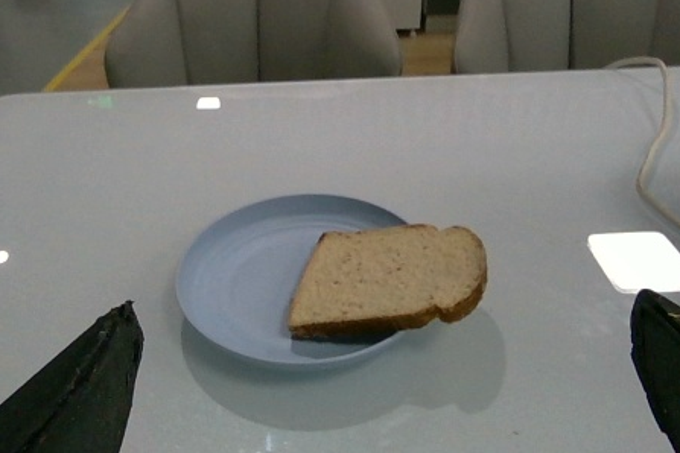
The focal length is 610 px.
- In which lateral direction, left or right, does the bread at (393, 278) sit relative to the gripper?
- Right.
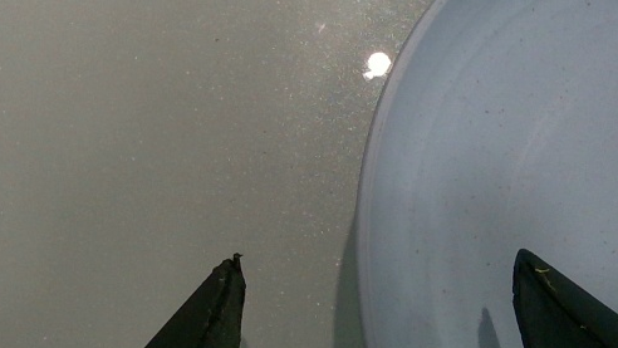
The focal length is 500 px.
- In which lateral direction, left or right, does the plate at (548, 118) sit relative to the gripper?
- Right.
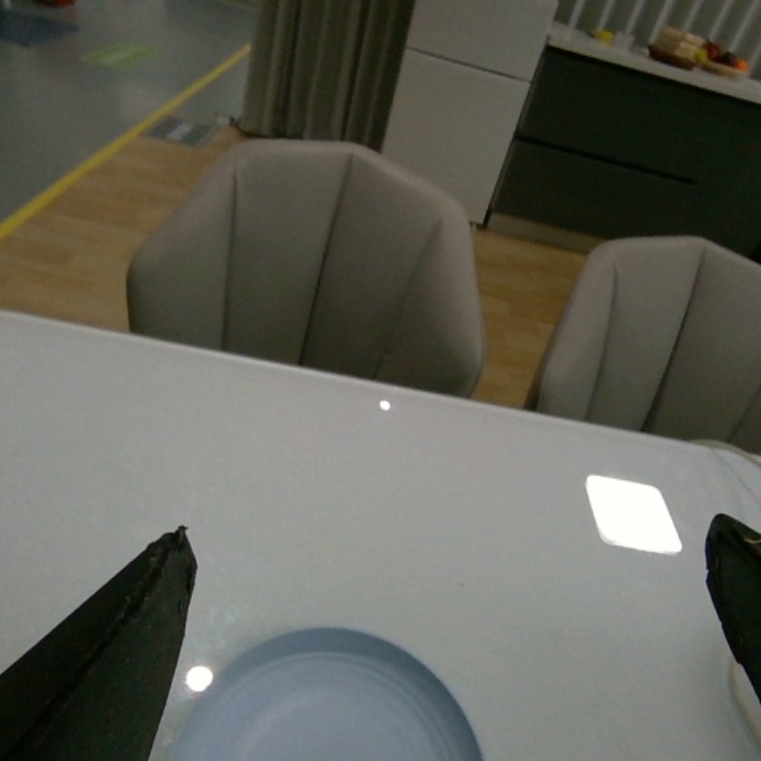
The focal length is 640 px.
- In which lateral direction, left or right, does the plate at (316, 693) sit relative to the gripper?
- Left.
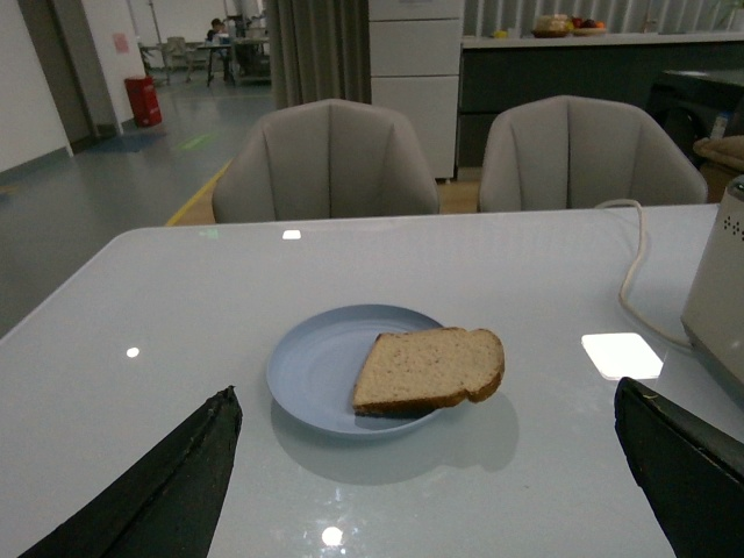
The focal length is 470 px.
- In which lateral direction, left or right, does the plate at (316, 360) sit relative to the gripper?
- Left.
